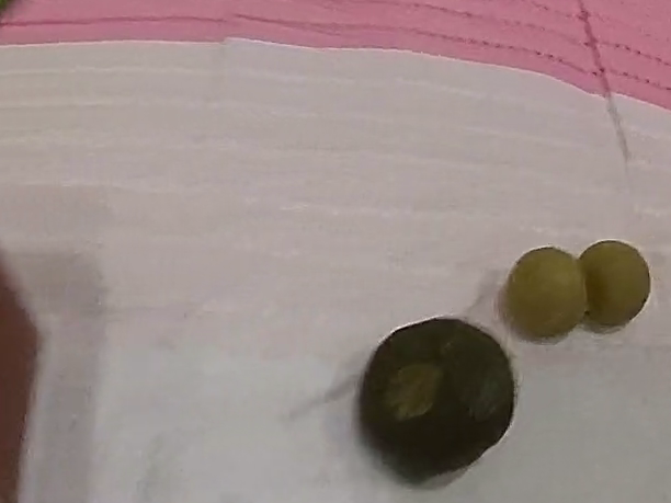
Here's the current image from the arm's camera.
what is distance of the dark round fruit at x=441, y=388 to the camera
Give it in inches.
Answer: 6.3
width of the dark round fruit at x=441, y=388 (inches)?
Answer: 1.6
